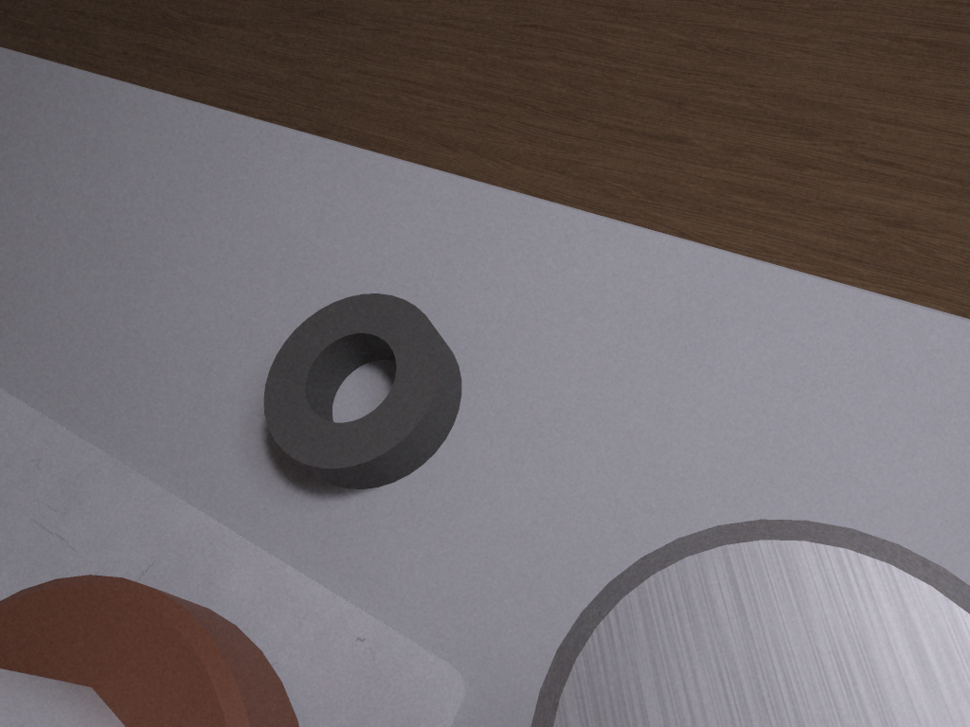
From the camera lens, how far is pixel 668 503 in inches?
9.56

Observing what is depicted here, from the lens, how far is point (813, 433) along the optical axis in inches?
9.42

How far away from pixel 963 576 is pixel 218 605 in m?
0.213

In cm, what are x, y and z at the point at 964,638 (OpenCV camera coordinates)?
(5.6, 3.2, 10.0)

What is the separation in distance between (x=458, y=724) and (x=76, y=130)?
344 millimetres

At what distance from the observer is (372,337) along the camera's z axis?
28.2 cm

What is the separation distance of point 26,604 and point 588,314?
192 millimetres

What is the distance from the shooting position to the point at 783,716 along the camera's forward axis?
102 millimetres

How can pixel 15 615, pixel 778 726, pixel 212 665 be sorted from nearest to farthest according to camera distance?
1. pixel 778 726
2. pixel 212 665
3. pixel 15 615

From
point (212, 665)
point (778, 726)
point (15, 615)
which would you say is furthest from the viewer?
point (15, 615)

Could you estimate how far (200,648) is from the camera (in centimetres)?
22.8

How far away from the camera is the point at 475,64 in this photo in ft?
4.202

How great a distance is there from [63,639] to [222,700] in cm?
5.7

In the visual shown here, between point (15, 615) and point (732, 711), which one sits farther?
point (15, 615)

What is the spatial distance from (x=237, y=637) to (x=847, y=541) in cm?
19.2

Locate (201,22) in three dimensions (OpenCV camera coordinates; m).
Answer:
(-0.518, -0.623, 1.563)

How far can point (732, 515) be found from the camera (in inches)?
9.28

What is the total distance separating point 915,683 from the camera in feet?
0.325

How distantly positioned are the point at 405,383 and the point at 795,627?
175 mm

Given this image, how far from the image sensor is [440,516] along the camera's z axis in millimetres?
263

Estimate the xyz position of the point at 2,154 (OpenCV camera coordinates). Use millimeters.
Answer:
(-243, -105, 431)

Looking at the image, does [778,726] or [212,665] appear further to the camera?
[212,665]
